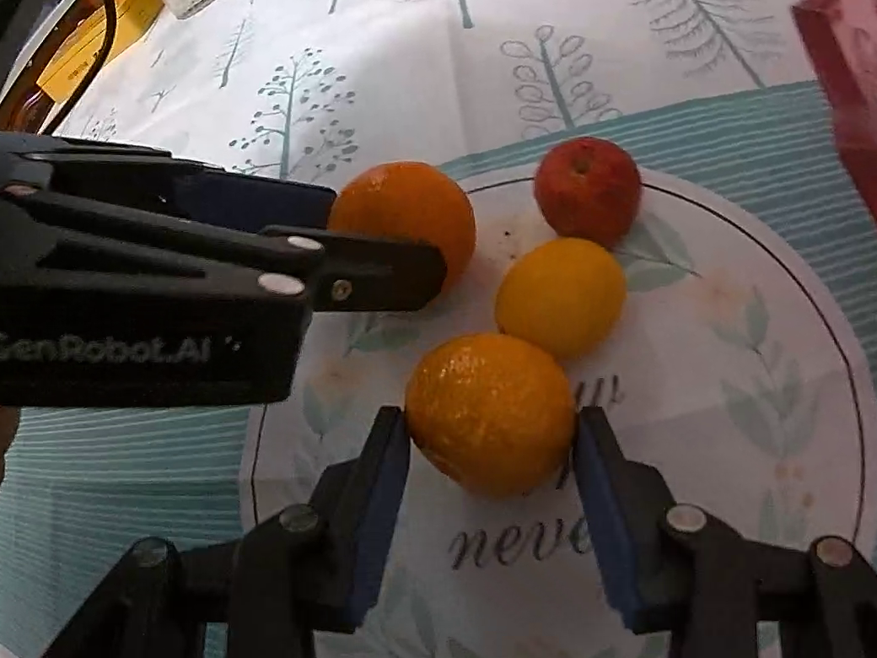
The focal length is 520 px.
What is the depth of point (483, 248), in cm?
17.4
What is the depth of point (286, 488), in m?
0.154
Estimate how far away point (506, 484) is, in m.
0.109
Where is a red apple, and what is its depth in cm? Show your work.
Position in the image: (588, 191)
Edge pixels: (535, 175), (639, 203)
Span in pixels = √((639 - 535)² + (203 - 175)²) = 108 px
Actual span ≈ 3.2 cm
Depth = focal length · actual span / span in pixels = 520 · 3.2 / 108 = 15.4 cm
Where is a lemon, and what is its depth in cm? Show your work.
Position in the image: (561, 298)
Edge pixels: (509, 268), (616, 322)
Span in pixels = √((616 - 509)² + (322 - 268)²) = 120 px
Actual span ≈ 3.2 cm
Depth = focal length · actual span / span in pixels = 520 · 3.2 / 120 = 13.9 cm
